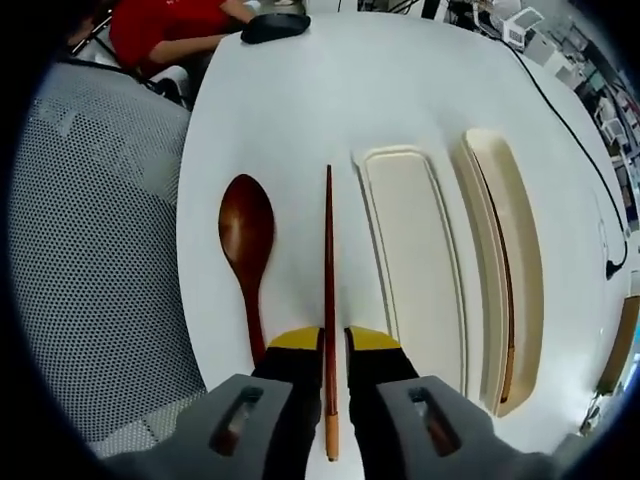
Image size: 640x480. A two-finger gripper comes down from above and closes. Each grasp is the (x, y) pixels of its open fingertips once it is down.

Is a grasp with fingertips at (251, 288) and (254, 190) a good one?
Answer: No

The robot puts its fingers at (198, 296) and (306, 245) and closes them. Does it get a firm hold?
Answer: No

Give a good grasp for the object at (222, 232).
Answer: [[201, 243], [305, 236]]

